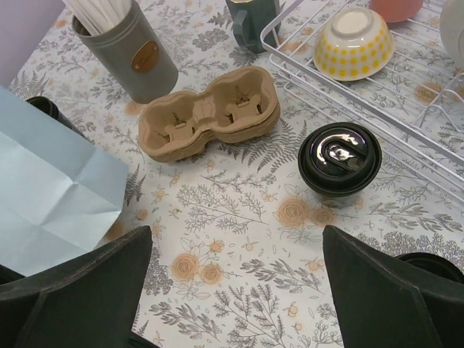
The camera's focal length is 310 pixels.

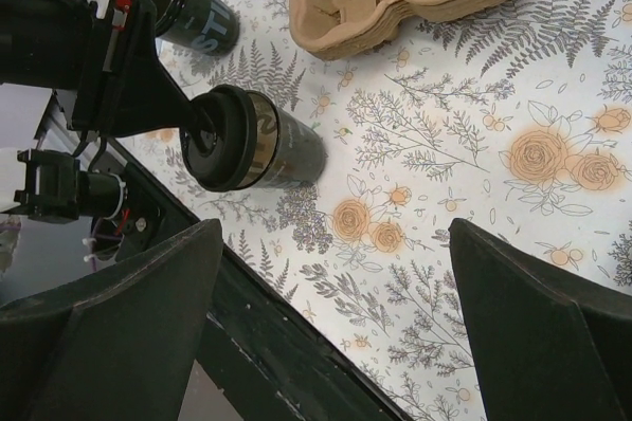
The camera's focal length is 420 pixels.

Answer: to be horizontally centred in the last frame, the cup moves right.
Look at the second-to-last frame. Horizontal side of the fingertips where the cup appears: left
